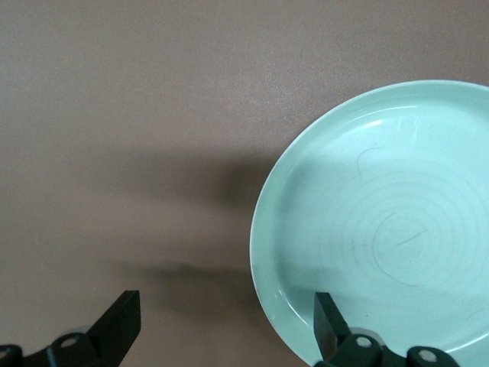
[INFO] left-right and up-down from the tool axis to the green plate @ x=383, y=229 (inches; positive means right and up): (4, 1)
